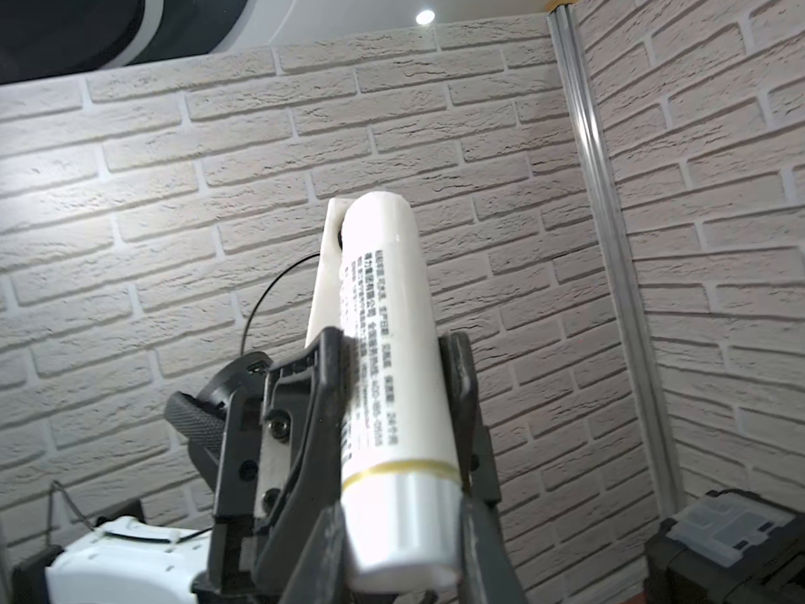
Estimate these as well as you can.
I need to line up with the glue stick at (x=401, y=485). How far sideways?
0.2 cm left.
